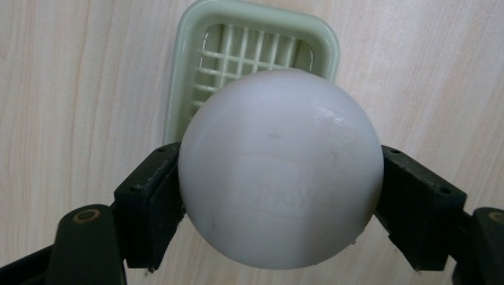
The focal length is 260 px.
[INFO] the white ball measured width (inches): 2.4
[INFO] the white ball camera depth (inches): 2.8
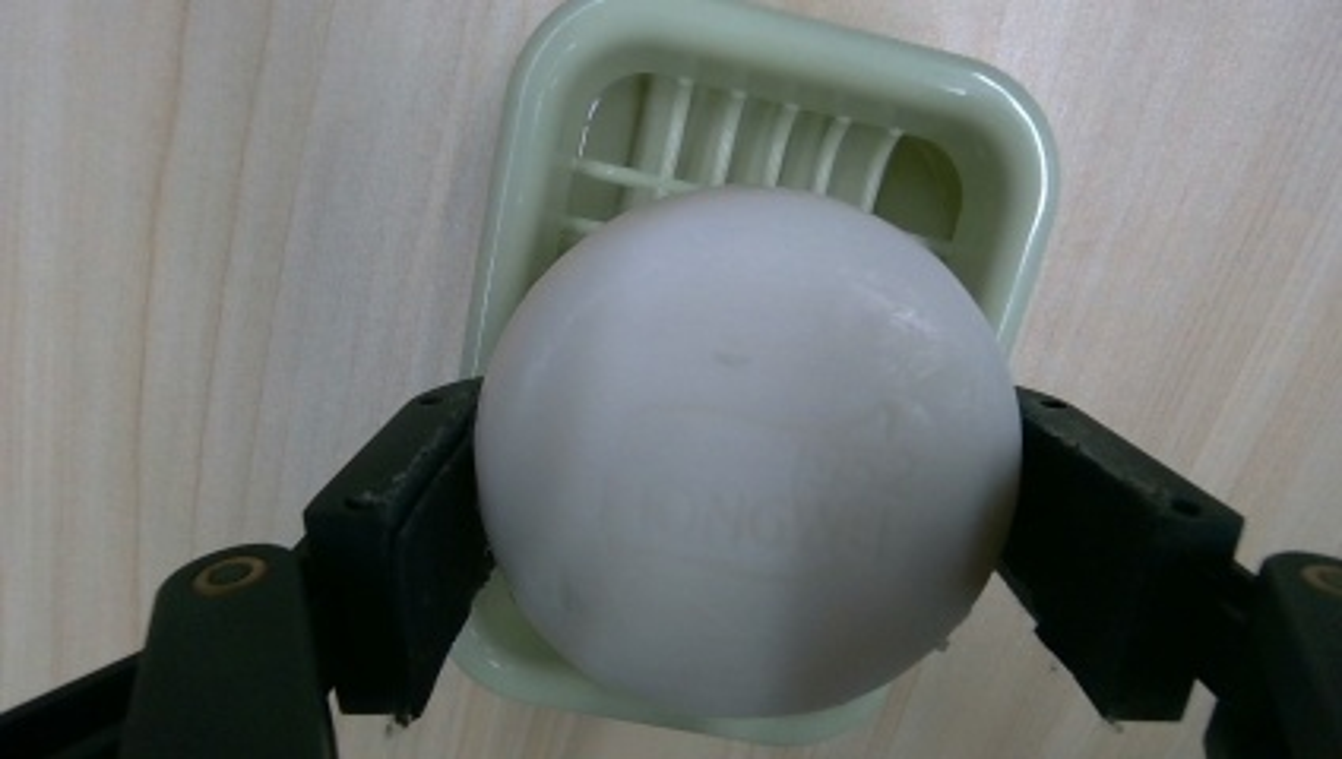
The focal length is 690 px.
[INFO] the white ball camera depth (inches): 2.8
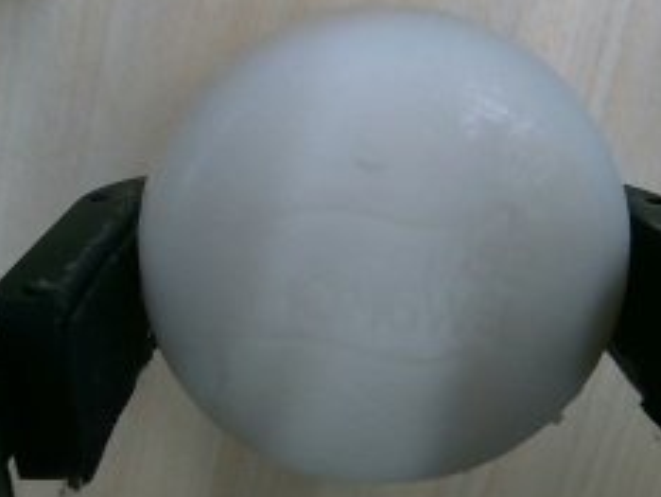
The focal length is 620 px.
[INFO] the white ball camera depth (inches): 2.8
